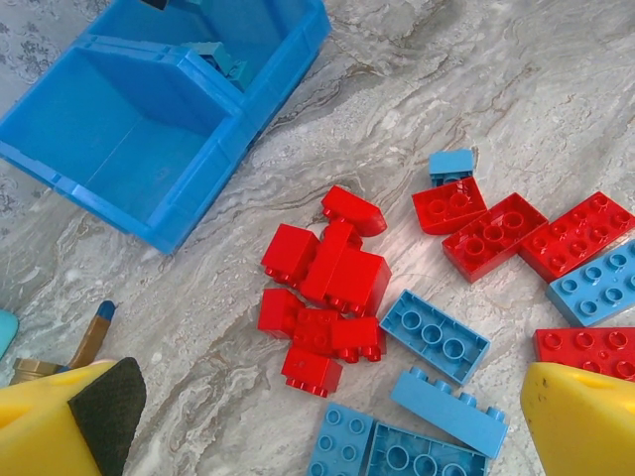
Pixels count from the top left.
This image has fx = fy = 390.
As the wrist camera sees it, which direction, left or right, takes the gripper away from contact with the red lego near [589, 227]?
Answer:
Left
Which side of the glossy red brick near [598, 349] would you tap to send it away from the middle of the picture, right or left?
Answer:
Left
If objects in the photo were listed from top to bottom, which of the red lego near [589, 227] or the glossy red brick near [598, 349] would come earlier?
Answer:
The red lego
